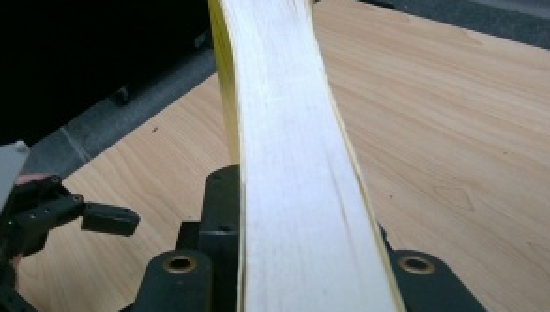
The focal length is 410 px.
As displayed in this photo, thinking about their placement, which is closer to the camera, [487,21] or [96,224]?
[96,224]

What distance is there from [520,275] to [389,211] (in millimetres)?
88

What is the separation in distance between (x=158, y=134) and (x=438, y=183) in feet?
0.91

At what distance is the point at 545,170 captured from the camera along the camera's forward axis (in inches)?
12.05

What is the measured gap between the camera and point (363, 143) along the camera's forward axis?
361mm

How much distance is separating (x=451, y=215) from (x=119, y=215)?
237 mm

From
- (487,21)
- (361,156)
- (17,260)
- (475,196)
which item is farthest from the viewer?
(487,21)

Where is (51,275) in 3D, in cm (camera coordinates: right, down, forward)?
(-19.6, 10.4, 33.6)

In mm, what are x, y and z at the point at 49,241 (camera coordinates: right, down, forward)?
(-213, 81, 363)

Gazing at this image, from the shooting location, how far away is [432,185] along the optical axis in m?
0.32

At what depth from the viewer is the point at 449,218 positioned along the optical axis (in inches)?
11.63

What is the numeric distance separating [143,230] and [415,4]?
149.2cm

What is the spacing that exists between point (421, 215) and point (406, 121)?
9.8cm

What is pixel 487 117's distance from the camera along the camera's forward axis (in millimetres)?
350

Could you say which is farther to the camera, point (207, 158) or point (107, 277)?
point (207, 158)

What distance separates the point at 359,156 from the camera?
0.35 m

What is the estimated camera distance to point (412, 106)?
0.38 meters

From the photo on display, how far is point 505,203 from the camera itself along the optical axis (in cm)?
29.5

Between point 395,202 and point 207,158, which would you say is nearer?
point 395,202

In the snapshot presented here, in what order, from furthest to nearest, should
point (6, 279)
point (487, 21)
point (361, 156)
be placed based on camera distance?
1. point (487, 21)
2. point (361, 156)
3. point (6, 279)

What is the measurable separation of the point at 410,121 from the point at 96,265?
0.30 m

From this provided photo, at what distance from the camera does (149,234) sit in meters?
0.34

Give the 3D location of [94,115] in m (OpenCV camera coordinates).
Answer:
(-0.721, -0.162, 1.576)
